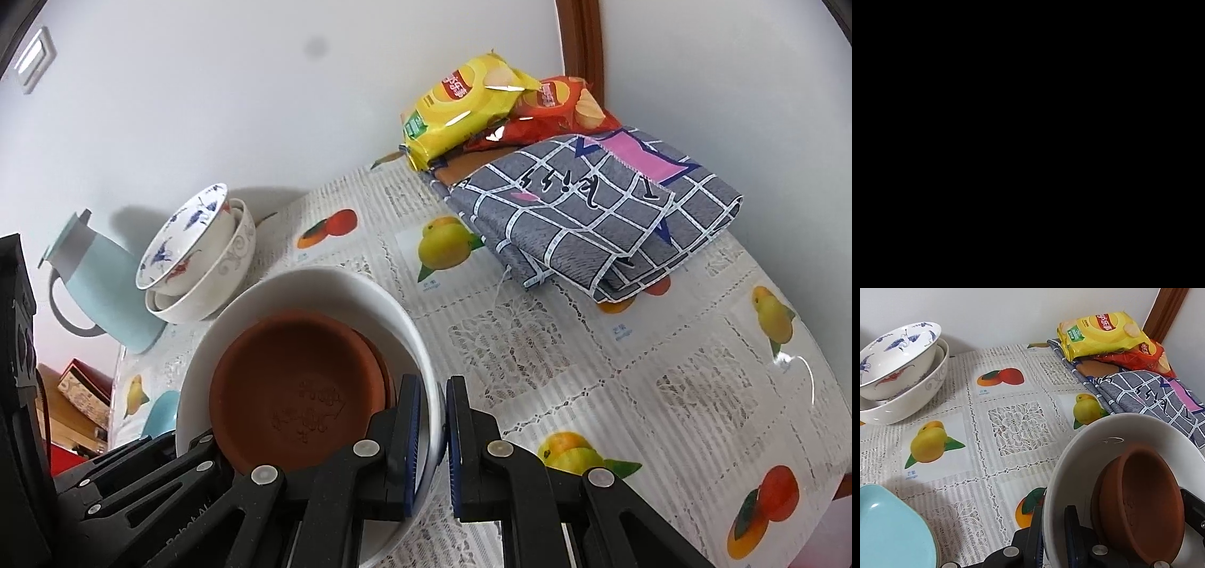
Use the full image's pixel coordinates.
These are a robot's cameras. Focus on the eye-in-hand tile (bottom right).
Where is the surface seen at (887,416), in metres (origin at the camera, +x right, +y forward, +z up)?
(-0.197, 0.222, 0.025)

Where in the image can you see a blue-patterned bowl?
(889,355)

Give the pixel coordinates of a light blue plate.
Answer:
(884, 547)

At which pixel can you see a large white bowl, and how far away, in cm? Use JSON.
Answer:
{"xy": [1090, 443], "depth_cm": 10.3}

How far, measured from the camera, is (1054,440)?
0.902ft

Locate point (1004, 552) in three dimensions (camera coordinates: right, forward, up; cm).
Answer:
(-1.2, 7.1, -5.0)

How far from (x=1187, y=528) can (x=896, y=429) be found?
368mm

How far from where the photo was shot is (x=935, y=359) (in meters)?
0.28

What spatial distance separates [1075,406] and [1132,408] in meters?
0.09

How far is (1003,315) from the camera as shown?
381 mm

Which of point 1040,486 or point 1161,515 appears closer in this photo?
point 1161,515

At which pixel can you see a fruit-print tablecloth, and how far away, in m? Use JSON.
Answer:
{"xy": [998, 430], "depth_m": 0.274}

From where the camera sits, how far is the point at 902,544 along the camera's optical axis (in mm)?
156

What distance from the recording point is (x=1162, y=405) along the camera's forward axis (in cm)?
31.6

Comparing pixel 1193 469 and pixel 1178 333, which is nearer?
pixel 1193 469

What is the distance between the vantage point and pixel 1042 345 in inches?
17.46

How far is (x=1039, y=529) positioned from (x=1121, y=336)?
38.8 centimetres

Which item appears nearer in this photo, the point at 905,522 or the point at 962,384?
the point at 905,522

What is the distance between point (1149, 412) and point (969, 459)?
0.26 m

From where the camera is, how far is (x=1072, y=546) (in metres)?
0.07

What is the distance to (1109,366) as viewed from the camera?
40.9 cm

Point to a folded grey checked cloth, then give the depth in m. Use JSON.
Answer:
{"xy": [1155, 398], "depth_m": 0.314}
